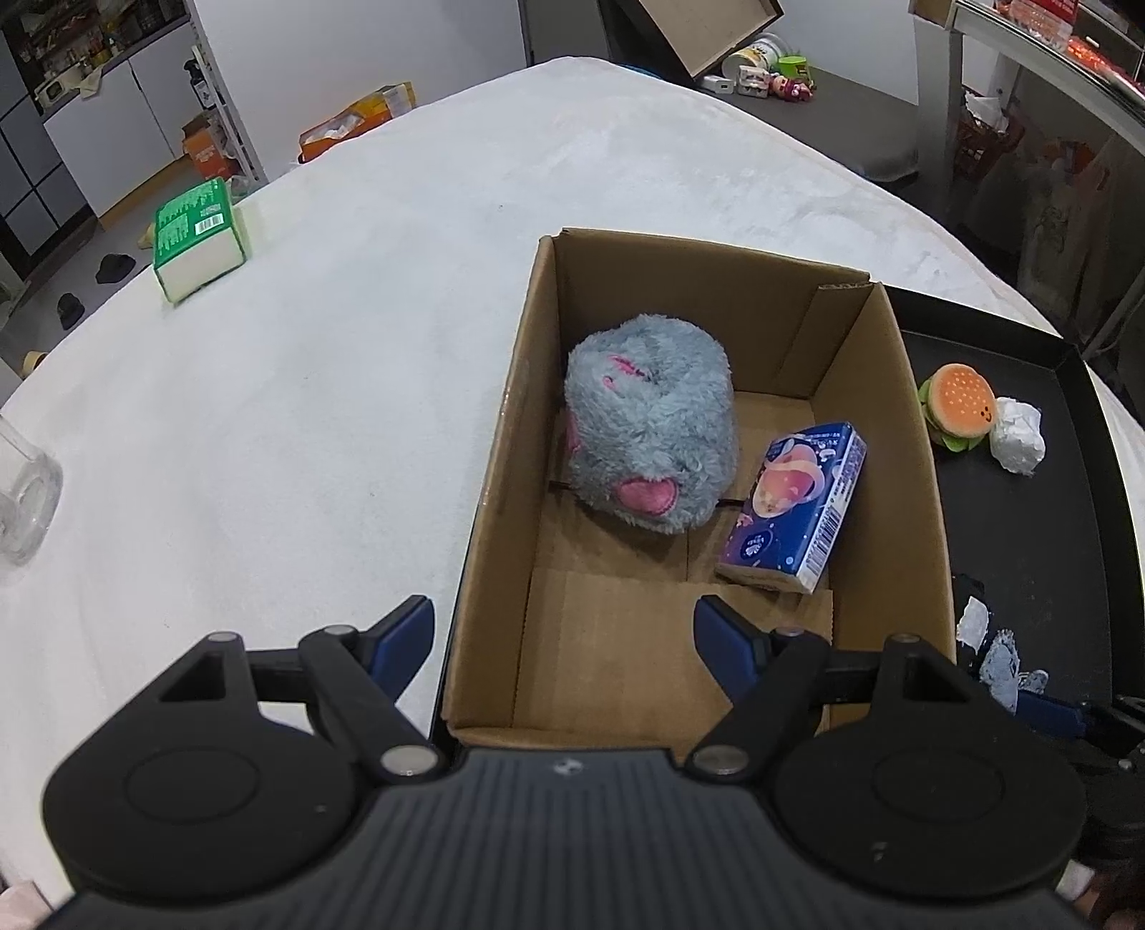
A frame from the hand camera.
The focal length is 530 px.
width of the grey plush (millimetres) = 68
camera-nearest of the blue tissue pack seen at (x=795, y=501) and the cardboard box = cardboard box
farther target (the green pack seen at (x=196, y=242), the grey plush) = green pack
